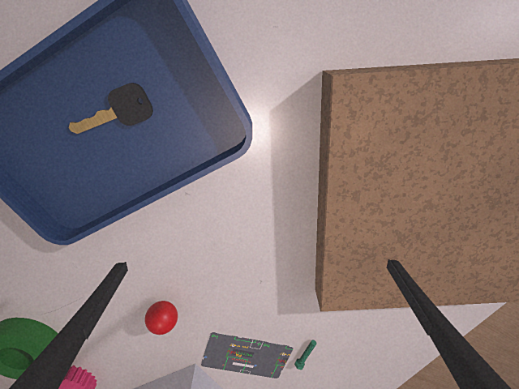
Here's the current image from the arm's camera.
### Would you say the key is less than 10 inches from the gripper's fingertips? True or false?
true

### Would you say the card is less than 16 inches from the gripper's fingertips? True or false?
true

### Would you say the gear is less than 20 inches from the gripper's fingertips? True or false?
true

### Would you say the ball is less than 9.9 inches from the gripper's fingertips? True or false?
true

